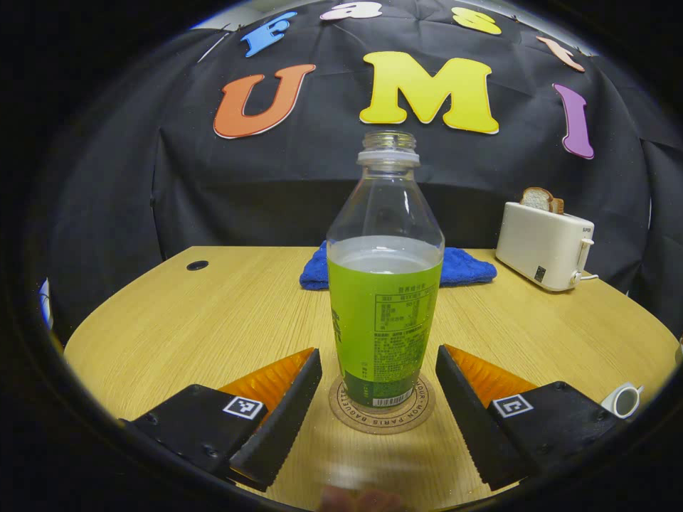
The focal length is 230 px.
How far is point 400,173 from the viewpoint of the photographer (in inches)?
3.76

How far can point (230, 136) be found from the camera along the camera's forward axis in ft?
1.480

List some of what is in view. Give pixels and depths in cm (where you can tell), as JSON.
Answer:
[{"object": "teapot", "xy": [622, 400]}, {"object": "uncapped water bottle", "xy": [385, 284]}, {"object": "round cork coaster", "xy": [380, 420], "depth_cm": 11.6}]

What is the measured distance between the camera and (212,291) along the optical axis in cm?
31.0

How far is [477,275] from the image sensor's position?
1.006 feet

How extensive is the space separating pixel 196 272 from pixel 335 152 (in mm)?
391

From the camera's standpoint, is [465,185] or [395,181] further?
[465,185]

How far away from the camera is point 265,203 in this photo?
50.2cm

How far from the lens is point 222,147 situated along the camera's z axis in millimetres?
462

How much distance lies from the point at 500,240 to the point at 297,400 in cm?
49.7

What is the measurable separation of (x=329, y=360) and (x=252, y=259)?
0.321m

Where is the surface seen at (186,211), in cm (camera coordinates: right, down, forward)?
(-45.4, -14.5, 53.6)

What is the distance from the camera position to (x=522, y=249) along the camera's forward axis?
1.085 feet

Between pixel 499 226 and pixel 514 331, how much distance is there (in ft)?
1.217

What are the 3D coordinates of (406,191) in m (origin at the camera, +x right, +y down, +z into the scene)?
(0.028, -0.033, 0.095)

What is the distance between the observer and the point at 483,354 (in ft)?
0.551

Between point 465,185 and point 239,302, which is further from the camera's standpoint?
point 465,185

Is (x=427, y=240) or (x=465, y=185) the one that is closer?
(x=427, y=240)
